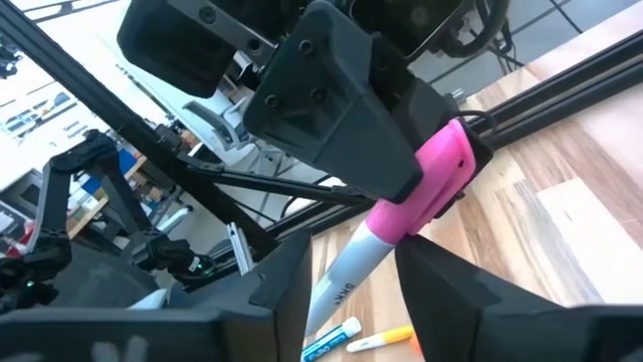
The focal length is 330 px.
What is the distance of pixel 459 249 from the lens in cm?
38.4

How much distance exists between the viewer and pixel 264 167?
3.621 meters

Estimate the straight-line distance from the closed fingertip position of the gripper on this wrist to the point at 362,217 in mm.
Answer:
446

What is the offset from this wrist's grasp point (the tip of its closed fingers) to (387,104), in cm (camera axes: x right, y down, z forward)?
(2.1, -5.7, 5.1)

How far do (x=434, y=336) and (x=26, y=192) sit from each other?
14.967 feet

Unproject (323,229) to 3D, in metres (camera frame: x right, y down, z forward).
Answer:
(0.001, 0.086, 0.597)

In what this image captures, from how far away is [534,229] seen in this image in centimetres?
34.2

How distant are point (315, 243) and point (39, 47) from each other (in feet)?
1.623

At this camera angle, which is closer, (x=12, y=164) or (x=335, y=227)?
(x=335, y=227)

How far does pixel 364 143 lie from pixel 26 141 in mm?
4659

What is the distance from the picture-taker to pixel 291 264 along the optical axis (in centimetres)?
7.6

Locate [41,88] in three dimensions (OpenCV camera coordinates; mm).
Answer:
(-3182, -1062, 3646)

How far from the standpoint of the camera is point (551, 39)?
2.054 meters

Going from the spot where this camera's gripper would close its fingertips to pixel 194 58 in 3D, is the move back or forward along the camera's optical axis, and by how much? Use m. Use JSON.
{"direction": "forward", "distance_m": 0.027}

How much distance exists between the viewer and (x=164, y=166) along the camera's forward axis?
0.534 meters

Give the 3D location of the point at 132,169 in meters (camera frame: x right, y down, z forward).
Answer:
(-2.023, -0.141, 3.434)

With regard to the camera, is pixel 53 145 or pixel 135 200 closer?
pixel 135 200

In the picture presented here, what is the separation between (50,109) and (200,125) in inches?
65.50

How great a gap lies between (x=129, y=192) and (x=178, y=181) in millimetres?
237

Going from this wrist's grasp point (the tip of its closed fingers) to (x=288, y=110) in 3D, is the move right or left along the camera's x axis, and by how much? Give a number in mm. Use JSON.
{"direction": "left", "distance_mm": 24}

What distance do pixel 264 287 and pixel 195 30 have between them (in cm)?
11.4

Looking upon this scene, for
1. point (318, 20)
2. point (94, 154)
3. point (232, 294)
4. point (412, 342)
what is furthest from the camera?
point (94, 154)

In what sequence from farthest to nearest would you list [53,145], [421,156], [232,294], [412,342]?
[53,145], [412,342], [421,156], [232,294]

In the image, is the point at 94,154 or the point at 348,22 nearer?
the point at 348,22

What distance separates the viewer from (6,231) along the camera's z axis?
3.119 meters

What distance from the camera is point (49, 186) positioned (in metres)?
0.592

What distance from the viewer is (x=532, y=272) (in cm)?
31.5
